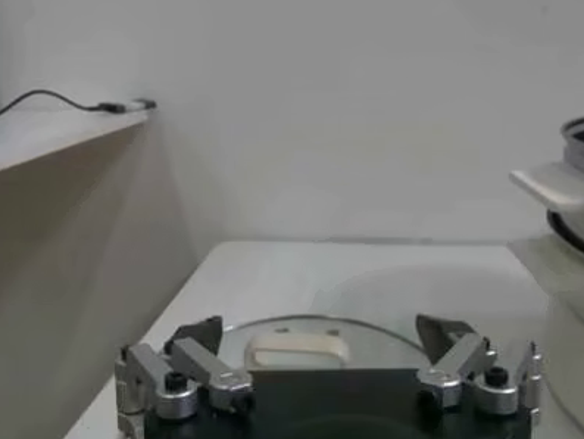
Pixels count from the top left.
Of the two, the surface at x=409, y=95 and the surface at x=231, y=239, which one is farther back?

The surface at x=231, y=239.

how far past the surface at x=93, y=43 is the surface at x=31, y=317, depth-wise
Answer in cm.

About 16.8 centimetres.

the depth at the surface at x=77, y=317? Answer in cm.

About 88.1 centimetres.

the camera and the surface at x=427, y=254 less than 30 centimetres apart? Yes or no?

No.

